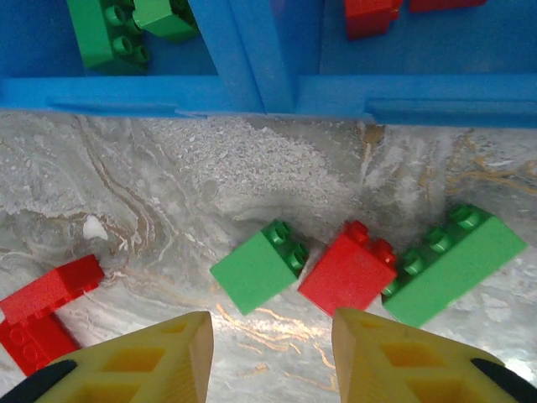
**Question:** If the red lego near 355,269 were exchanged with the green lego brick near 461,252, would the red lego near 355,269 have to travel leftward in the camera's view?
**Answer:** no

**Question:** Which vertical line of a 3x3 composition grid lies farther from the green lego brick near 461,252: right or left?
**Answer:** left

